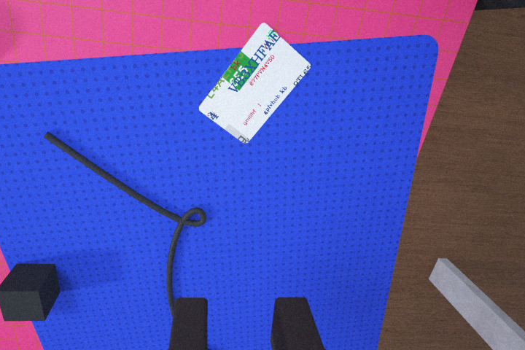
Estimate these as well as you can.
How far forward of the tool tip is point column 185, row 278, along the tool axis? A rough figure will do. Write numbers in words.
Eight inches.

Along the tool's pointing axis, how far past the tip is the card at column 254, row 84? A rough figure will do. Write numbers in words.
Eight inches.

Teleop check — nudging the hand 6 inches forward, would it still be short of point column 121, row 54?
Yes.

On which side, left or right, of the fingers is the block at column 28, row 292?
Left.

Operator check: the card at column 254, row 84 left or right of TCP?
Right.

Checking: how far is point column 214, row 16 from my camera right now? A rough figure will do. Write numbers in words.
Ten inches.

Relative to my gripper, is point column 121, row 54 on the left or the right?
Left.

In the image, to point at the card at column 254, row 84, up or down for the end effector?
Up.

